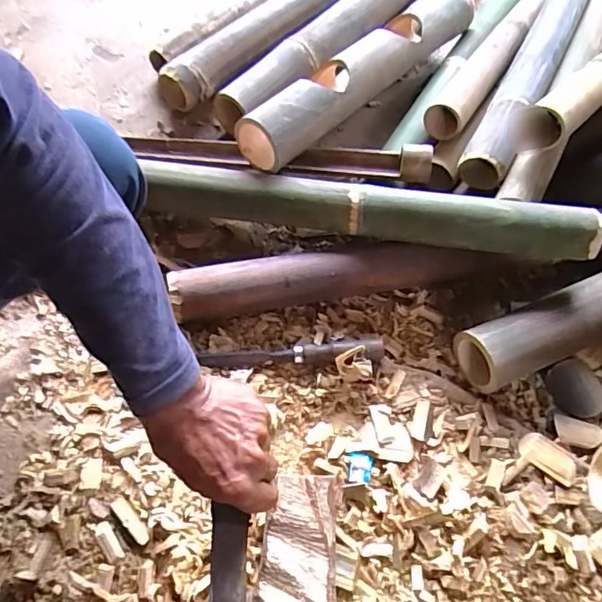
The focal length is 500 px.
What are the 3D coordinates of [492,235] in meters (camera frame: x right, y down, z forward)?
(0.226, -0.077, 0.581)

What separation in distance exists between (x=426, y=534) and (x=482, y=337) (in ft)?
0.72

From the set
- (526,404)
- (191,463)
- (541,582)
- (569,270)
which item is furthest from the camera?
(569,270)

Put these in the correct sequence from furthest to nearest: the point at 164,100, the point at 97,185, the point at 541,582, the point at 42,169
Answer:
the point at 164,100 → the point at 541,582 → the point at 97,185 → the point at 42,169

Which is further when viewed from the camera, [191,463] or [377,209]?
[377,209]

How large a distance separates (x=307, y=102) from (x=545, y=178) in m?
0.32

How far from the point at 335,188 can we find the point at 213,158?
192 mm

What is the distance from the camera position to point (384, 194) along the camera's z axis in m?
0.60

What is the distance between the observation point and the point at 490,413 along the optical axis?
0.58 m

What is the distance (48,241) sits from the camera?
0.33m

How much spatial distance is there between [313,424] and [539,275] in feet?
1.24

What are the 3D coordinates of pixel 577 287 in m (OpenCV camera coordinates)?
(0.342, -0.017, 0.609)

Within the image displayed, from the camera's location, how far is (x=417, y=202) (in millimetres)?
589

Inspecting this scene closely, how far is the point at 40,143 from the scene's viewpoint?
31.0 cm

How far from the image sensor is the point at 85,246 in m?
0.34

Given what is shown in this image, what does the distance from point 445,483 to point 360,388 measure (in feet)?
0.45

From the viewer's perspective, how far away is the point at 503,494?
1.771 feet

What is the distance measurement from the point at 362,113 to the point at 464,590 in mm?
680

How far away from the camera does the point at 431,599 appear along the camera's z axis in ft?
1.63

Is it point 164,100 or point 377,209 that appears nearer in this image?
point 377,209

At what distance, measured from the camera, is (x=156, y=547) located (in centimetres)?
50.1

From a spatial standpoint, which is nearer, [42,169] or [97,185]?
[42,169]

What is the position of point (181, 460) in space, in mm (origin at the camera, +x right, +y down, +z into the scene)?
(-94, 127, 398)
